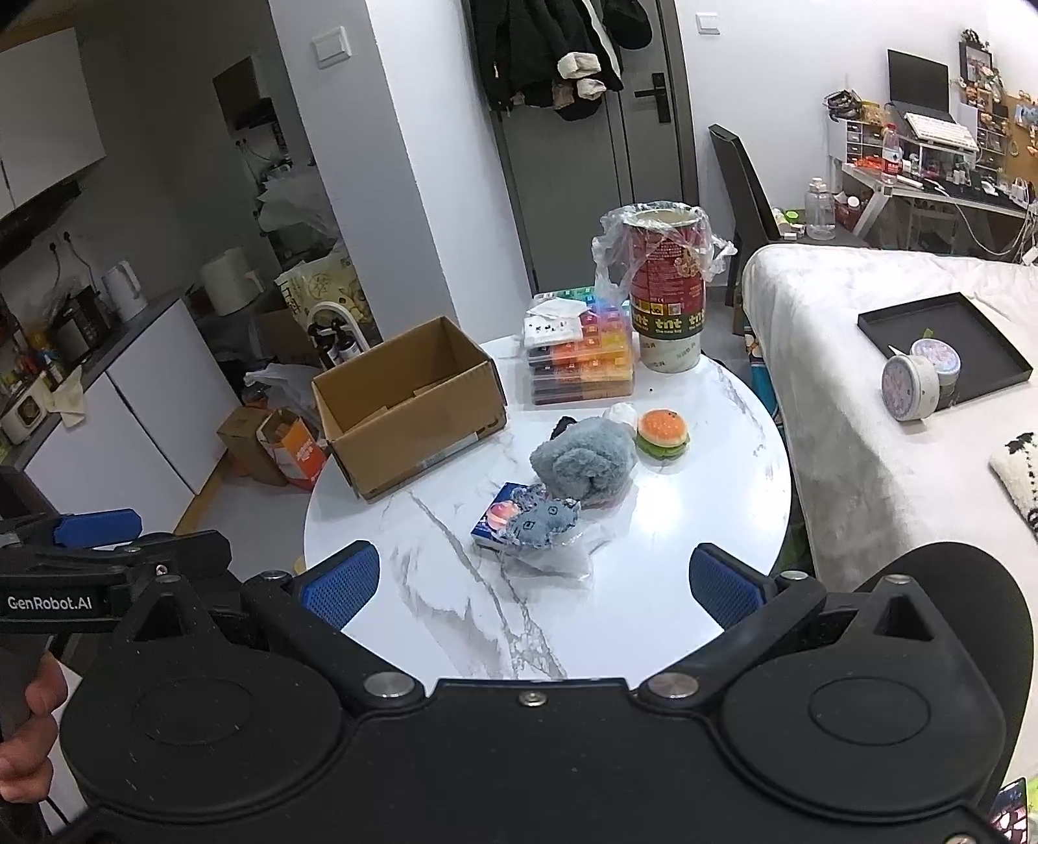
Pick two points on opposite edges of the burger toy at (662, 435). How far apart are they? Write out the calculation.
True size ≈ 5.3 cm
Edge pixels: (662, 409), (662, 458)
Size in the image = 458 − 409 = 49 px
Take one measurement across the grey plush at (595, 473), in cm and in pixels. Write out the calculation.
True size ≈ 7.9 cm
Edge pixels: (568, 428), (610, 498)
Size in the image = √((610 − 568)² + (498 − 428)²) = 82 px
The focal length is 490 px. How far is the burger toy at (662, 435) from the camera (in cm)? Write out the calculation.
Depth = focal length × true size / size in the image = 490 × 5.3 / 49 = 53.0 cm
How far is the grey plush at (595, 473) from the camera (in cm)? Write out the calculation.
Depth = focal length × true size / size in the image = 490 × 7.9 / 82 = 47.2 cm
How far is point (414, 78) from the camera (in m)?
0.985
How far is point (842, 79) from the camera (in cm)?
125.3
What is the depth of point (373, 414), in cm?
65.3
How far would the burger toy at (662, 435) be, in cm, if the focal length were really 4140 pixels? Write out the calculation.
Depth = focal length × true size / size in the image = 4140 × 5.3 / 49 = 447.8 cm
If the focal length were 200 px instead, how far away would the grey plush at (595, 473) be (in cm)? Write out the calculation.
Depth = focal length × true size / size in the image = 200 × 7.9 / 82 = 19.3 cm
